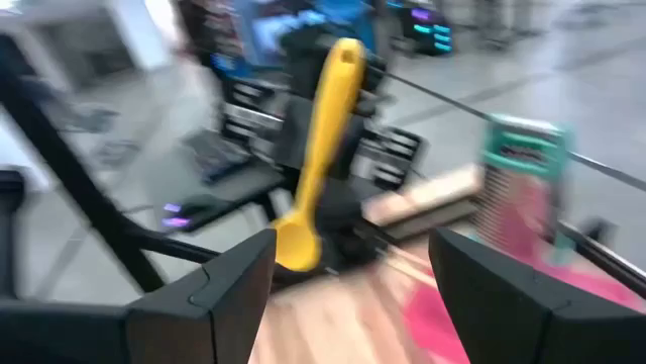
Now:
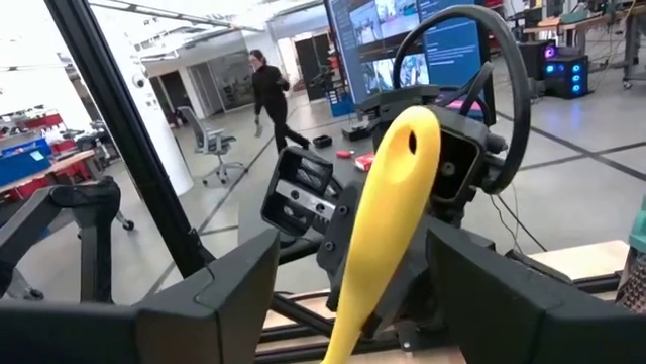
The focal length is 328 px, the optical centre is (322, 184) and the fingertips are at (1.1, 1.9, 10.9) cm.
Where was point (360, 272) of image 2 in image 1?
[323, 158]
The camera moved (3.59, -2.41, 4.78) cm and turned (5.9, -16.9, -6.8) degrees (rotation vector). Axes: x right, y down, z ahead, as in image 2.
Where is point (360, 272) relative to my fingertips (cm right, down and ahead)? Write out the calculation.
In image 1: (323, 158)
Lens distortion: small
Corrected for the turn = (323, 158) rotated by (-5.9, 16.9, 6.8) degrees = (424, 198)
Parallax in y = 198 − 272 = -74 px
Pixels from centre = 198 − 184 = 14 px
Depth = (focal length × move down − pixels from centre × move ahead) ÷ parallax = (328 × (-2.41) − 14 × 4.78) ÷ (-74) = (-790.48 − 66.92) ÷ (-74) = -857.4 ÷ (-74) = 11.6 cm
Right of the camera = (x − centre x) × depth ÷ focal length = (360 − 322) × 11.6 ÷ 328 = 1.3 cm
Down from the camera = (y − centre y) × depth ÷ focal length = (272 − 184) × 11.6 ÷ 328 = 3.1 cm
Offset = (right, down, depth) − fingertips = (1.3, 3.1, 11.6) − (1.1, 1.9, 10.9) = (0.2, 1.2, 0.7) cm
Between the fingers? maybe
